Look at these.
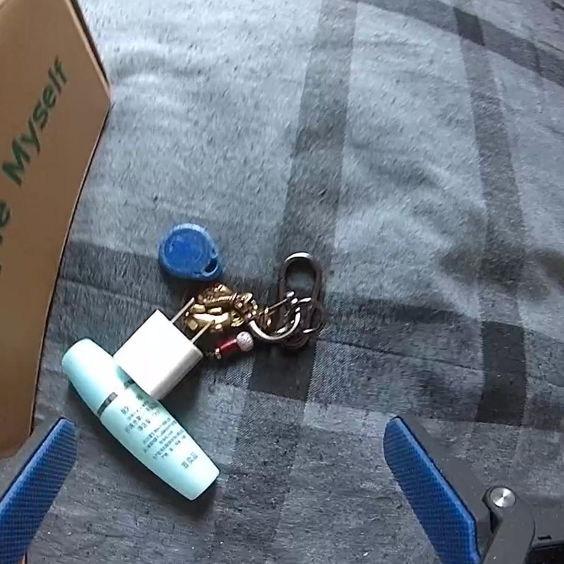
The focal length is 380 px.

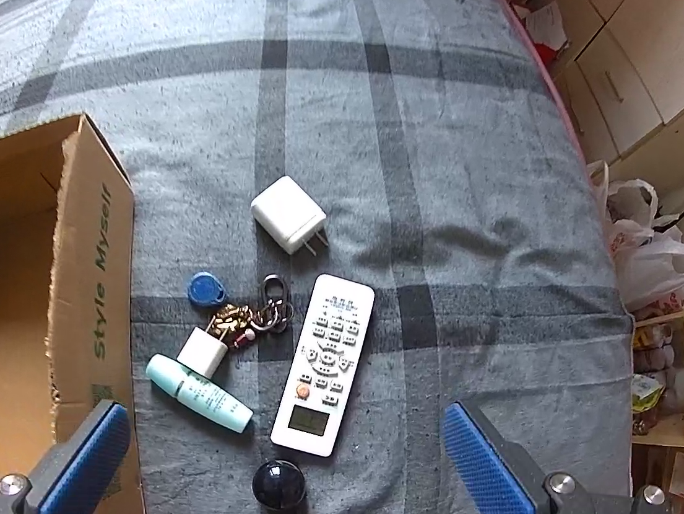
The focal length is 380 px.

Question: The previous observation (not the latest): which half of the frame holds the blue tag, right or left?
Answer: left

